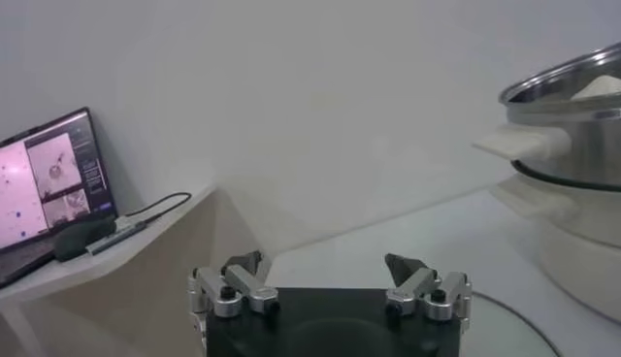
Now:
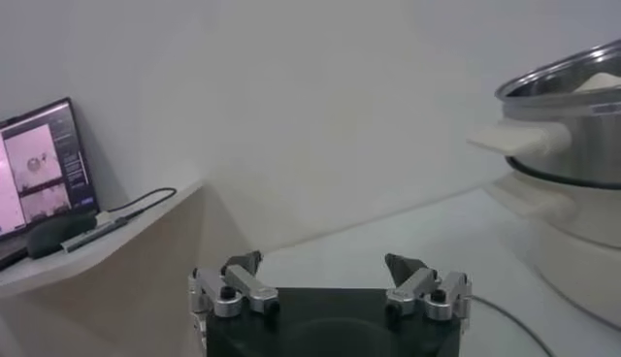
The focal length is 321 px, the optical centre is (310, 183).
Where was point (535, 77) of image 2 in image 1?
[537, 80]
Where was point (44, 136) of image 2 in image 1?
[64, 144]
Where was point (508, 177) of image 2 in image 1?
[513, 179]
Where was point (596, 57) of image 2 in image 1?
[597, 60]
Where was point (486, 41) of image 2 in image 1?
[491, 44]
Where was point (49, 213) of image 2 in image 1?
[70, 218]
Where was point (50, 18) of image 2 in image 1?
[69, 32]
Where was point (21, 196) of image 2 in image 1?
[44, 202]
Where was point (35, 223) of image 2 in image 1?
[58, 228]
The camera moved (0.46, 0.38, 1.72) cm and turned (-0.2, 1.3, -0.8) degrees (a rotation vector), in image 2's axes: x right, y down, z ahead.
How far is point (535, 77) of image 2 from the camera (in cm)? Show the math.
Match in image 1: (537, 80)
Lens distortion: small
Without the rotation = (537, 80) rotated by (0.2, -1.3, 0.8) degrees = (528, 83)
Shift in x = 528 - 535 = -7 px, too small to triangulate
Depth ≈ 37.4 cm
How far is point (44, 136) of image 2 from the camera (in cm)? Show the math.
Match in image 1: (64, 144)
Lens distortion: small
Without the rotation = (64, 144) rotated by (0.2, -1.3, 0.8) degrees = (53, 139)
Shift in x = 53 - 44 = 9 px, too small to triangulate
Depth ≈ 69.2 cm
